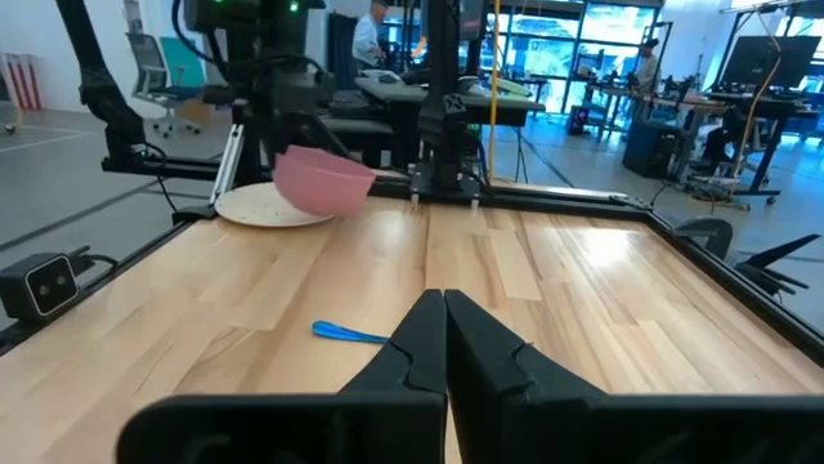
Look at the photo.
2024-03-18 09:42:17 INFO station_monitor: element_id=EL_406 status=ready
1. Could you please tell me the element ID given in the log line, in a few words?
It is EL_406.
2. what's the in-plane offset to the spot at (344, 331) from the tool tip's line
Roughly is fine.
Left 7 centimeters, down 17 centimeters.
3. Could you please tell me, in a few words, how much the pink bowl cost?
Can't tell from the photo.
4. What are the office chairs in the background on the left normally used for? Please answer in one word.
Sitting
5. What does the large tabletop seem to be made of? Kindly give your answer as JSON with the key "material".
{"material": "wood"}
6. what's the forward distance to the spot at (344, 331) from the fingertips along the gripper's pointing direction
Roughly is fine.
Approx. 25 centimeters.
